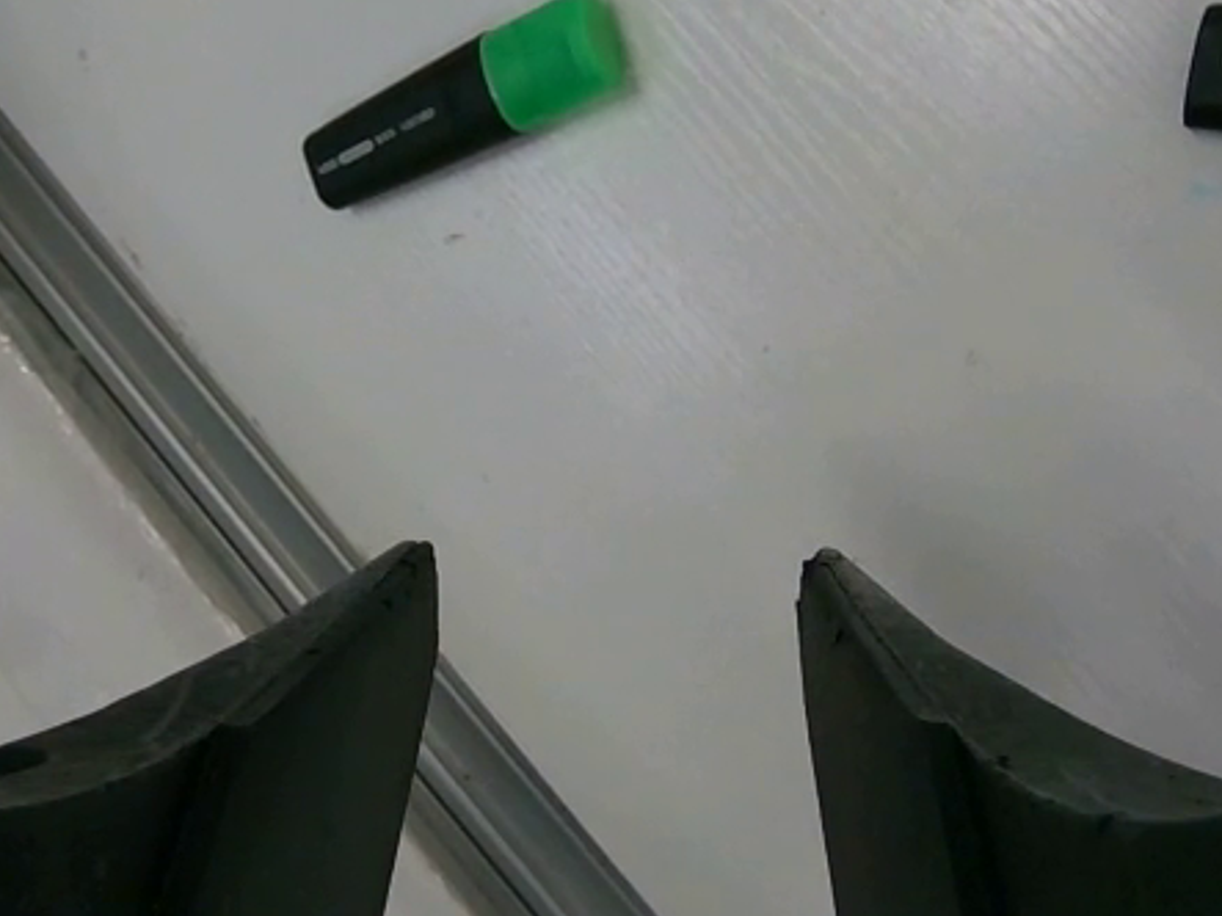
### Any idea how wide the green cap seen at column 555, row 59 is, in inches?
1.4

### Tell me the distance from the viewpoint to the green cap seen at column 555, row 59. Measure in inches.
10.6

